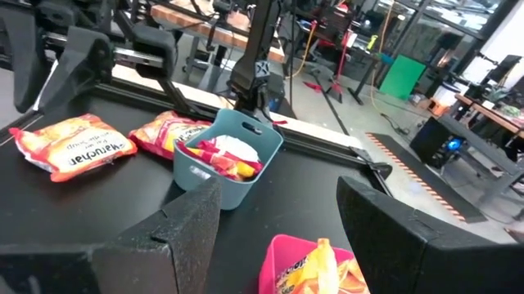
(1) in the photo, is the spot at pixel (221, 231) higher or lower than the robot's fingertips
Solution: Lower
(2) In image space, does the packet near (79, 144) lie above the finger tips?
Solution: Yes
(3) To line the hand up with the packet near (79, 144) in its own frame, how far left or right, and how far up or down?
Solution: Left: 10.8 inches, down: 3.1 inches
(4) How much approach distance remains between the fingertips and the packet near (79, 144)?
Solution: Roughly 10.4 inches
